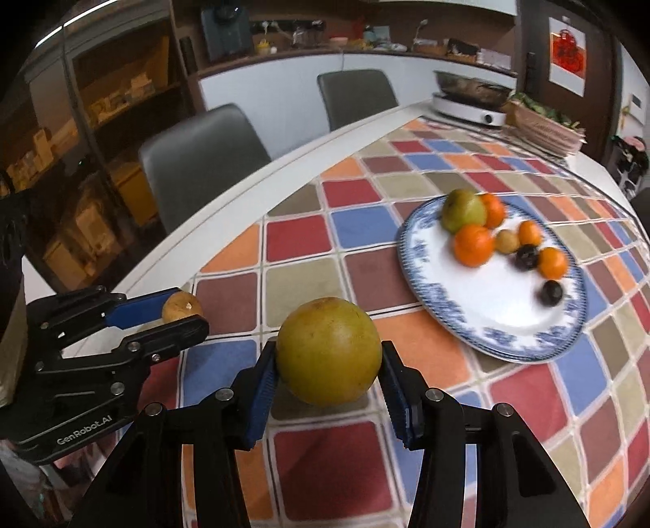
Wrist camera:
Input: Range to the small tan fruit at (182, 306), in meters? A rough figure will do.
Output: The small tan fruit at (182, 306) sits about 0.12 m away.
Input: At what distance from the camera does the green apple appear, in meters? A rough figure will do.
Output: Estimated at 0.21 m.
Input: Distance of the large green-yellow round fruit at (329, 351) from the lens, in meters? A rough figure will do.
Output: Maybe 0.09 m.
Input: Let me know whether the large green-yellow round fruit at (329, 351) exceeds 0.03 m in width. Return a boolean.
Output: True
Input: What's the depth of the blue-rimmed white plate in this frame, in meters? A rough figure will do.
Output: Close to 0.18 m.
